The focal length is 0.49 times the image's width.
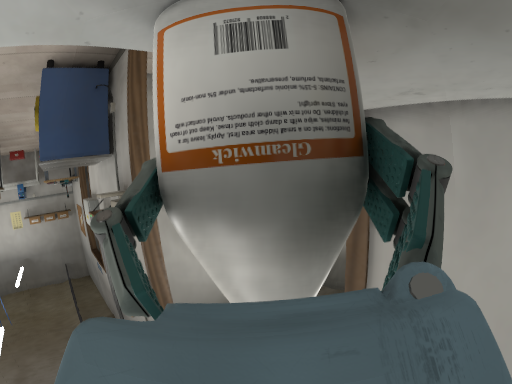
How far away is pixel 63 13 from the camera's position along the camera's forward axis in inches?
3.02

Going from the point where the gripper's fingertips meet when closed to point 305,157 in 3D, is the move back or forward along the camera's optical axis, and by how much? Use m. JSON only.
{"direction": "back", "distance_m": 0.033}

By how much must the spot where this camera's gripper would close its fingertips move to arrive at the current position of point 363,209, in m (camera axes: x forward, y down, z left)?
(0.339, 0.047, -0.209)

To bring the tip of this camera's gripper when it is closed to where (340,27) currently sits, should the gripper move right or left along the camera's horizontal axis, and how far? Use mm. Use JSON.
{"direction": "right", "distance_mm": 36}

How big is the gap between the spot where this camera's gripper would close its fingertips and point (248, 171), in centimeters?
3.3

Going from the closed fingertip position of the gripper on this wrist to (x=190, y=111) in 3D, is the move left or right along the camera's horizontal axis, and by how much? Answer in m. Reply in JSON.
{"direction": "left", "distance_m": 0.030}

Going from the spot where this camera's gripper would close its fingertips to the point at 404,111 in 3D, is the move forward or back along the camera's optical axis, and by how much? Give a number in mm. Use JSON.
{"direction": "forward", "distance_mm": 260}

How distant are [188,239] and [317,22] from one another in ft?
0.376

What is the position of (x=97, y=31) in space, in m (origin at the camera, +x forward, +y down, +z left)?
(0.104, -0.092, 0.091)

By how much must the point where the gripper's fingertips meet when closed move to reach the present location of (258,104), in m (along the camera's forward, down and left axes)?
(-0.035, -0.021, 0.003)

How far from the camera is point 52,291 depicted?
432.4 centimetres

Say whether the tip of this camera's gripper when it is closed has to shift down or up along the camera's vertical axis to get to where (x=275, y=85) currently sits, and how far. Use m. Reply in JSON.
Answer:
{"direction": "up", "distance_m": 0.029}

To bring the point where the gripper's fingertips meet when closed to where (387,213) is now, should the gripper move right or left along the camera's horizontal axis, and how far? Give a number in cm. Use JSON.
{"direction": "right", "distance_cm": 5.4}

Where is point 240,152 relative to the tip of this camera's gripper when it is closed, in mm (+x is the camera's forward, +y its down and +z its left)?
(-33, -3, 10)

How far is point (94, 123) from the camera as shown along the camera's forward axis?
1.525 meters

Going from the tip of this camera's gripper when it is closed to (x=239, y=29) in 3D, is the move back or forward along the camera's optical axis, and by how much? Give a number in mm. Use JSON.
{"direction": "back", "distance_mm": 39}

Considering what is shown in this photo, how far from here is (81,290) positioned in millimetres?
4546

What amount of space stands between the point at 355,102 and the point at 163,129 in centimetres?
8.5

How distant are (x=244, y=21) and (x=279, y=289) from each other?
0.121 meters

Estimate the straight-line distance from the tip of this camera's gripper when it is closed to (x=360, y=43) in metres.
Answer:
0.128
